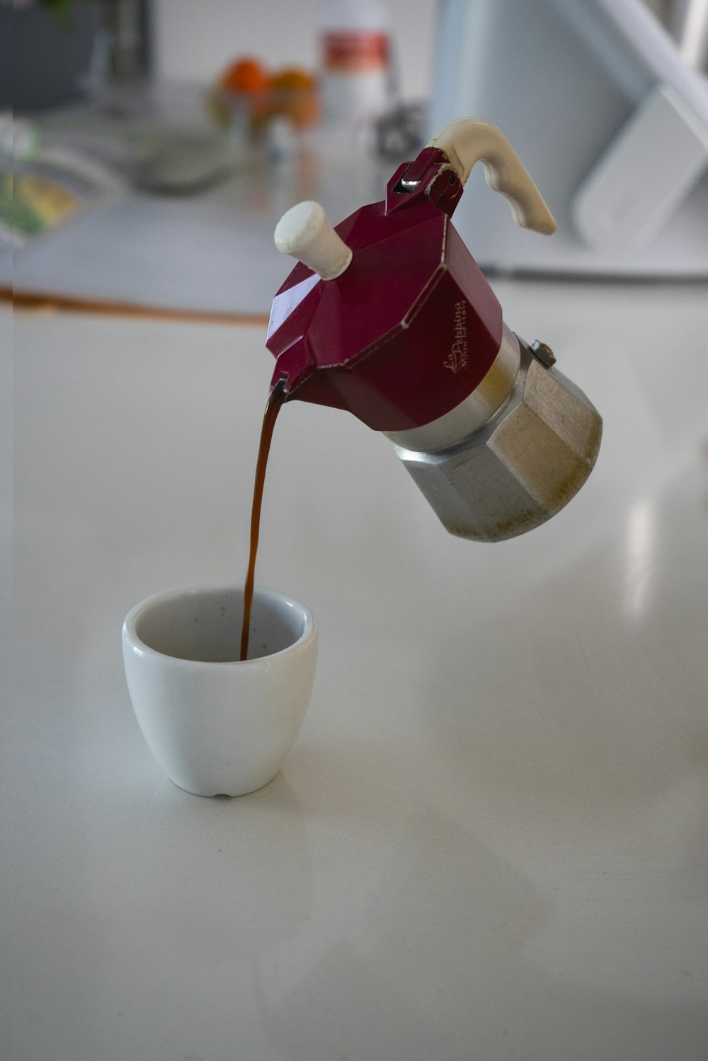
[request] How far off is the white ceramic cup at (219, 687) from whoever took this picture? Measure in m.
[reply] Roughly 0.506 m from the viewpoint.
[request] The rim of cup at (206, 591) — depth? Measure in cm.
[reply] Close to 55.8 cm.
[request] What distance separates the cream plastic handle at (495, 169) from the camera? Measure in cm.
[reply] About 56.4 cm.
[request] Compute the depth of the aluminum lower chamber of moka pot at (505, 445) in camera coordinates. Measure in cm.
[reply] Approximately 54.3 cm.
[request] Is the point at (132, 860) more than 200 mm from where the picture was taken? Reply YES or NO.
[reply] YES
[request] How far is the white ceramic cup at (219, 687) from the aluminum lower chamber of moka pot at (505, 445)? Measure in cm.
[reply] Just about 12.6 cm.
